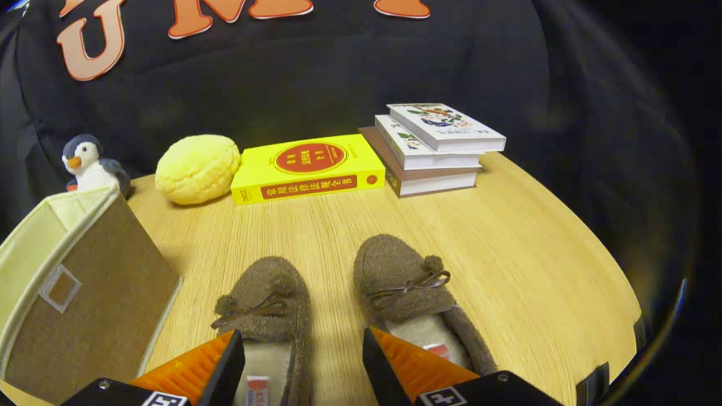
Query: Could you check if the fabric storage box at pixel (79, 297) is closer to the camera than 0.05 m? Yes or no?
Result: No.
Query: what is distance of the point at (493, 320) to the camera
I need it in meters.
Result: Roughly 0.244 m.
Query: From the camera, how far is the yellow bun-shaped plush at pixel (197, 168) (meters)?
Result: Roughly 0.392 m.
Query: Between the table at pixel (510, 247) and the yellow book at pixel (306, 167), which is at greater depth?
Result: The yellow book.
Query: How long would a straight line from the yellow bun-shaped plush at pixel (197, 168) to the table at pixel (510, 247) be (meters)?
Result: Roughly 0.514 m.
